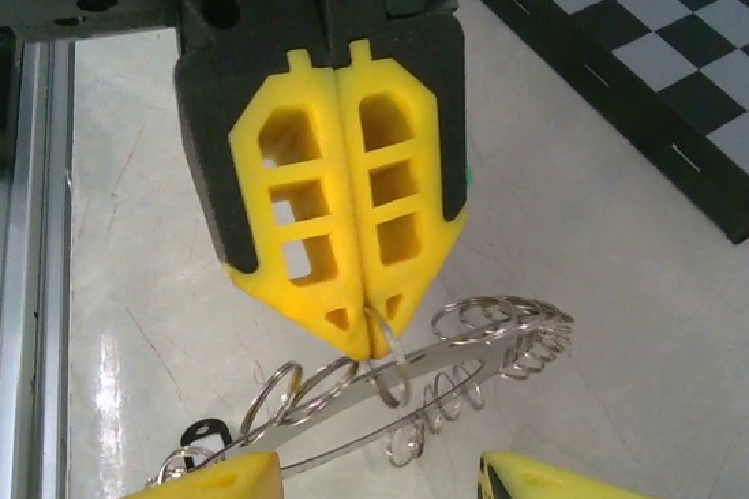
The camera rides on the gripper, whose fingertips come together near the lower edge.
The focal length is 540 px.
Please give the horizontal and the vertical move that line up the jaws with the chessboard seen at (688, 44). I need it in cm.
Answer: Right by 20.3 cm; up by 5.7 cm.
